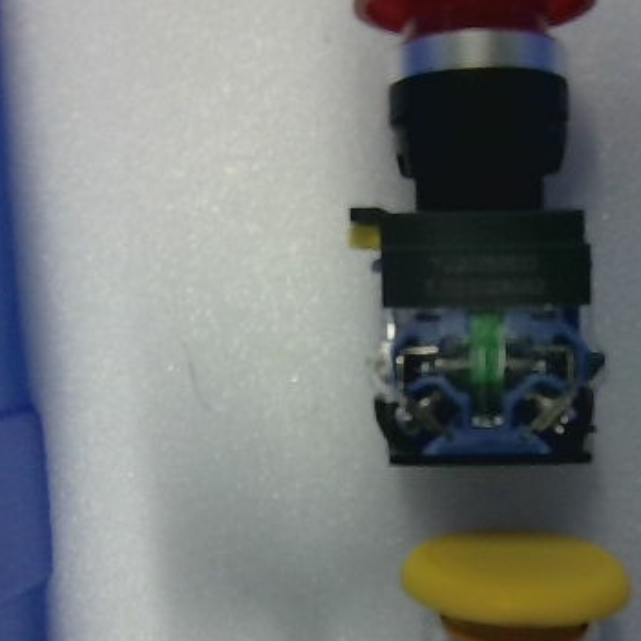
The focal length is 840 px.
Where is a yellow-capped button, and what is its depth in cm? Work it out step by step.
Location: (506, 579)
Opposite edges: (402, 580), (629, 580)
Size in the image = 629 - 402 = 227 px
True size ≈ 4.0 cm
Depth = focal length · true size / size in the image = 840 · 4.0 / 227 = 14.8 cm
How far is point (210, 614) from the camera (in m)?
0.185
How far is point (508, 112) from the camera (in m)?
0.137
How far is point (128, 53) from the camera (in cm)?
17.7
